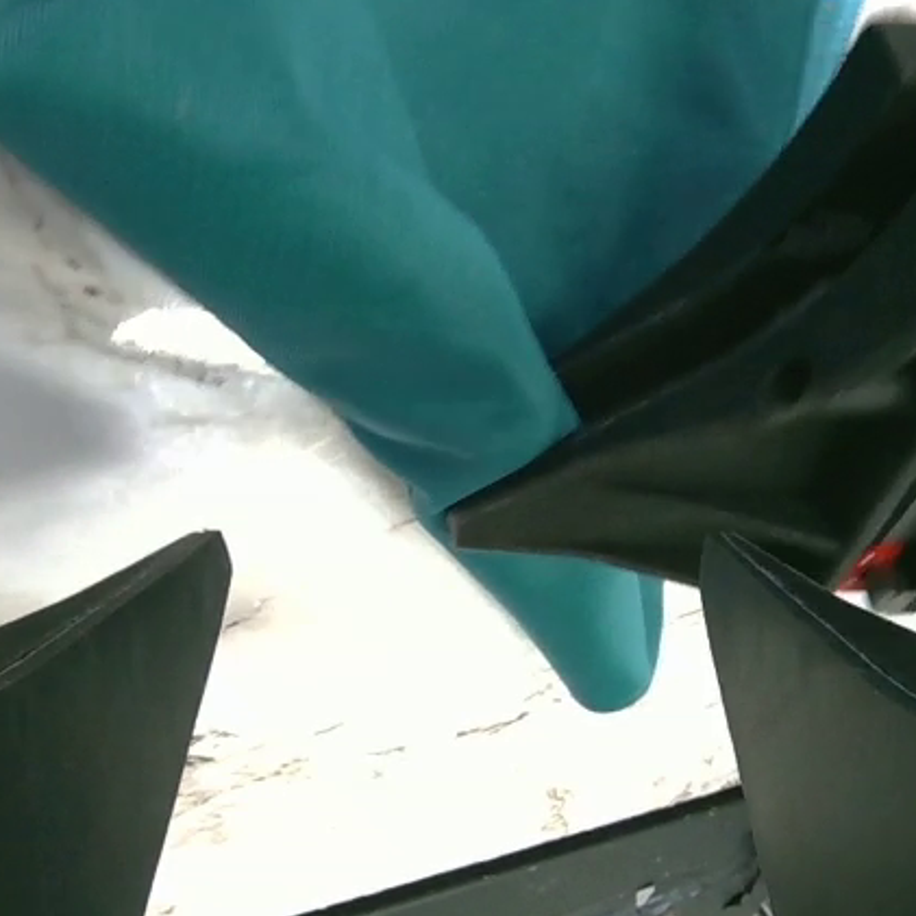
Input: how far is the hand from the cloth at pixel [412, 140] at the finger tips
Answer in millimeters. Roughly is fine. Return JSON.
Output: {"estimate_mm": 78}
